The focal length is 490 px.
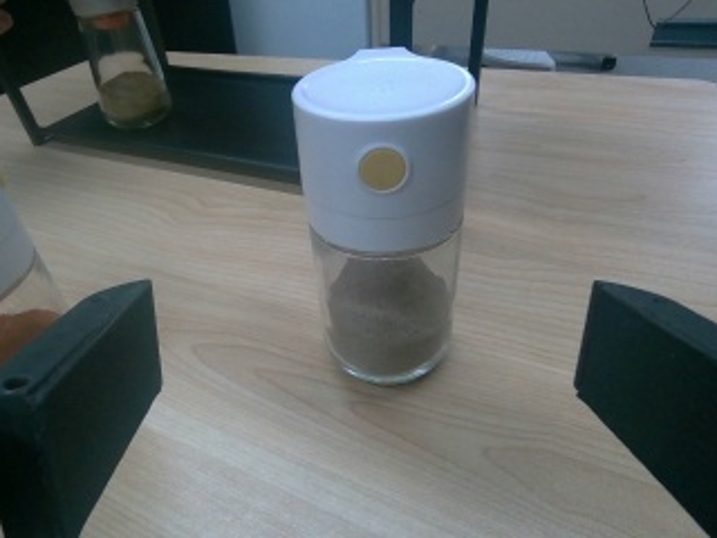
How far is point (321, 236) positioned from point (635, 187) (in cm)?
26.8

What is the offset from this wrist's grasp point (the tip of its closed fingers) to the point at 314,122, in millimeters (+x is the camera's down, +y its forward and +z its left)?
(-51, 33, 14)

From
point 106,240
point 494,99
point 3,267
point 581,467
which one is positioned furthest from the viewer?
point 494,99

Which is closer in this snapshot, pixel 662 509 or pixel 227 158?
pixel 662 509

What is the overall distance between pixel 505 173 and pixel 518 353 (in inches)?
7.04

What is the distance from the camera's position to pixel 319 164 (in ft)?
0.505

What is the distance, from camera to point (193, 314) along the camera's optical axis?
26.6cm

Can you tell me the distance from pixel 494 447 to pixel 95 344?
170 millimetres

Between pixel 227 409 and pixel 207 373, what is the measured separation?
2.5 centimetres

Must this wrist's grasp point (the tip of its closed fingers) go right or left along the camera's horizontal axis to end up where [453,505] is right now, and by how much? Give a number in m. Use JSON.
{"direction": "right", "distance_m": 0.034}

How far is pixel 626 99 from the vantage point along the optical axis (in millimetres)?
466

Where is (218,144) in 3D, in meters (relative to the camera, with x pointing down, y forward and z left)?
(-0.109, 0.418, 0.123)

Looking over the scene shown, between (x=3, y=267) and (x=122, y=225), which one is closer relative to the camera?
(x=3, y=267)

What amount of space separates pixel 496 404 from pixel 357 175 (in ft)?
0.406

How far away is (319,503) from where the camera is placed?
18.2 centimetres

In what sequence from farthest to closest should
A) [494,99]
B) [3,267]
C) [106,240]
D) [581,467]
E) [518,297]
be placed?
1. [494,99]
2. [106,240]
3. [518,297]
4. [581,467]
5. [3,267]

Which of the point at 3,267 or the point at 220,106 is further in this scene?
the point at 220,106

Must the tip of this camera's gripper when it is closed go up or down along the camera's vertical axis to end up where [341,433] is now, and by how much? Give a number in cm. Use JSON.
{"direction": "down", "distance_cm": 6.3}

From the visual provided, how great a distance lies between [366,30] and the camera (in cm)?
174.2

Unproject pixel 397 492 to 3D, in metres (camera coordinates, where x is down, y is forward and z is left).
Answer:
(0.084, 0.185, -0.014)

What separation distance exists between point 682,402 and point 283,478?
5.99 inches

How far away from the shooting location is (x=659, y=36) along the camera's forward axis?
1331 mm

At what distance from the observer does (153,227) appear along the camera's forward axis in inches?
13.33

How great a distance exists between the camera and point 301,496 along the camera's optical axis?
0.604 ft

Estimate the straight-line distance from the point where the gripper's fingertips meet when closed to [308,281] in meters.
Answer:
0.175

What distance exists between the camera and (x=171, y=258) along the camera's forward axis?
0.308 meters

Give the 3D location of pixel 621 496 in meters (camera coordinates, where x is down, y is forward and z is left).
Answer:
(0.082, 0.181, -0.094)
